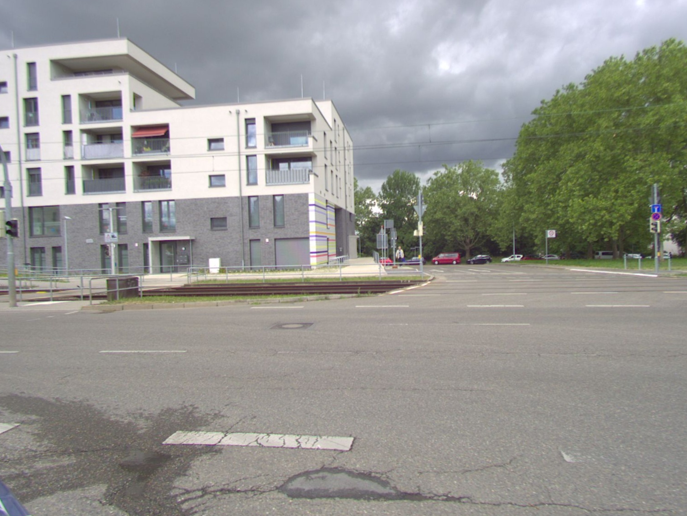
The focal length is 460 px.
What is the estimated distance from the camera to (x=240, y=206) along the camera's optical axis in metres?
36.3

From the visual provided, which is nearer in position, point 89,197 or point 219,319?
point 219,319

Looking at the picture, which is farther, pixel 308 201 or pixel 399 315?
pixel 308 201

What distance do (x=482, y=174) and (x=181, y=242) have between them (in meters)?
54.3

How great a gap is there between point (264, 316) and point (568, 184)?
33446mm

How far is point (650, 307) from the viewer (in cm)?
1065

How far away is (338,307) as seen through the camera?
12.1 m

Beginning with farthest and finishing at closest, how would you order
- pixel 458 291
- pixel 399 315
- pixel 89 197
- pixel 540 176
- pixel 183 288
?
pixel 540 176 → pixel 89 197 → pixel 183 288 → pixel 458 291 → pixel 399 315

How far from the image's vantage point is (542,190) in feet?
158

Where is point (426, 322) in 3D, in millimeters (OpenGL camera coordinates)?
(1652, -1248, -9078)

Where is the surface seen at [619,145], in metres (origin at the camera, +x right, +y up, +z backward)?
(20.88, 8.31, -34.25)

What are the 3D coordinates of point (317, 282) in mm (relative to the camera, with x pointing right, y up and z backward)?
(-1278, -1205, -22812)

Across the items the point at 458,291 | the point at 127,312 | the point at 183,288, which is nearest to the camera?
the point at 127,312

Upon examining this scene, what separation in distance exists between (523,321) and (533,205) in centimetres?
3824

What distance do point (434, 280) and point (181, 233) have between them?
23141mm

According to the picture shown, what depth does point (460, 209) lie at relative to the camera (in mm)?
75662

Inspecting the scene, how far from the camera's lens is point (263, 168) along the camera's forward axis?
36053 mm

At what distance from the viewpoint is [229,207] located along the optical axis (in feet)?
120

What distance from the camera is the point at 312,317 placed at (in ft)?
33.7

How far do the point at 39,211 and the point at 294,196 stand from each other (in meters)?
22.1

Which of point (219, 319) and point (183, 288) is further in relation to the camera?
point (183, 288)

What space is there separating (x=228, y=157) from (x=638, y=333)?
33.4 metres

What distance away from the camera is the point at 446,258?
76.6 meters
